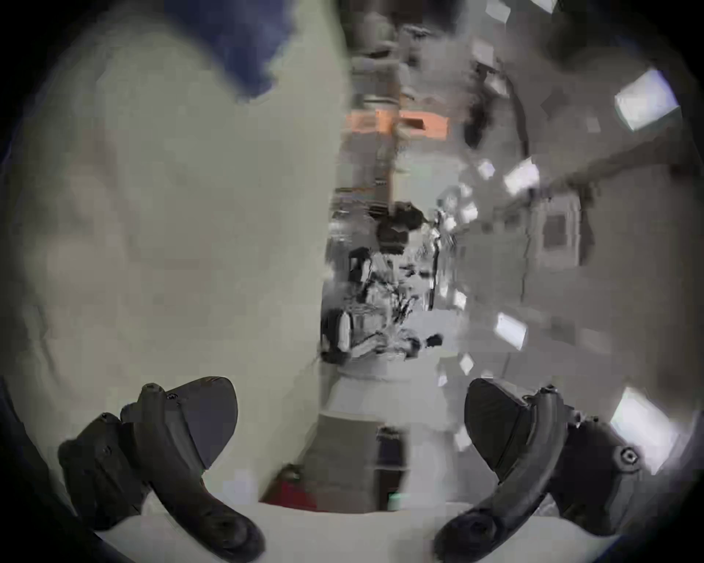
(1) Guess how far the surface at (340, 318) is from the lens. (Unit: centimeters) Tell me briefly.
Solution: Roughly 251.3 centimetres.
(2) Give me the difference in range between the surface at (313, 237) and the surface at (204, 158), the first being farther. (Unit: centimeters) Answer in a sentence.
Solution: That's about 58.1 centimetres.
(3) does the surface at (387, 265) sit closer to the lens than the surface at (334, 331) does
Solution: no
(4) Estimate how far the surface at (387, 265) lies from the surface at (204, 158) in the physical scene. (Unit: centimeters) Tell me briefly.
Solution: Roughly 388.2 centimetres in a straight line.
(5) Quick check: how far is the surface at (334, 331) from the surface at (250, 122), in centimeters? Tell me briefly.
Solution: 234.2 centimetres or so.
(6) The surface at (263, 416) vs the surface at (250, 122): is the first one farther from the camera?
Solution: yes
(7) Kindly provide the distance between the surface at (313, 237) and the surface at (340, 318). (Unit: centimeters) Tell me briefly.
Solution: Roughly 178.8 centimetres in a straight line.
